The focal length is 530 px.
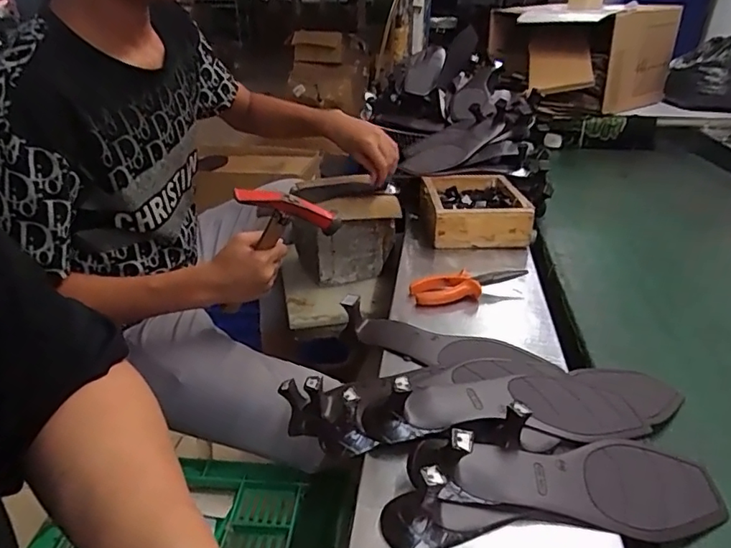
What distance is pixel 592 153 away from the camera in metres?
1.545

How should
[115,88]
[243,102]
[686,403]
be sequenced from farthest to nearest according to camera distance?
[243,102]
[115,88]
[686,403]

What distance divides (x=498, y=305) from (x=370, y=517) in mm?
359

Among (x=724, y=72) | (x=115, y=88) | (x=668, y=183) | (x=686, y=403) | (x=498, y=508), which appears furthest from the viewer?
(x=724, y=72)

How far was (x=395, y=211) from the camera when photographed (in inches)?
35.68

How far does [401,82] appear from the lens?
1258 mm

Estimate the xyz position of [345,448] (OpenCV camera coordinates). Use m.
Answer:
(-0.017, 0.153, 0.461)

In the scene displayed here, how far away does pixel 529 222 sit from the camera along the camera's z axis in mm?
803

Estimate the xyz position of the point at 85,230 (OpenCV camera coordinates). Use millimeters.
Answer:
(-360, -56, 674)

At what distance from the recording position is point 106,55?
0.622 metres

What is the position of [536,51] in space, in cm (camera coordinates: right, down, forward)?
(55.9, -73.1, 172.8)

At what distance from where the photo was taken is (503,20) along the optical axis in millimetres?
1780

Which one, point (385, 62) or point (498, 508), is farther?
point (385, 62)

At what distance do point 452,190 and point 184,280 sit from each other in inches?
19.55

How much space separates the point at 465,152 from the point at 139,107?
569 millimetres

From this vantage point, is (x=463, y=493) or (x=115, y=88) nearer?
(x=463, y=493)

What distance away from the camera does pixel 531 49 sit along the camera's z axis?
174.0cm

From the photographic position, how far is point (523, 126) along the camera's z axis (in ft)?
3.426

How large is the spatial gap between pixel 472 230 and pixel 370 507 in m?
0.489

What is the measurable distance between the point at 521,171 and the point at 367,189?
0.280 meters

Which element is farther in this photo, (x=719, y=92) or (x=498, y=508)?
(x=719, y=92)

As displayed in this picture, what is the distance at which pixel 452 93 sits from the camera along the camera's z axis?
1273 mm

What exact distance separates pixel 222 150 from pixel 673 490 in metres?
1.724
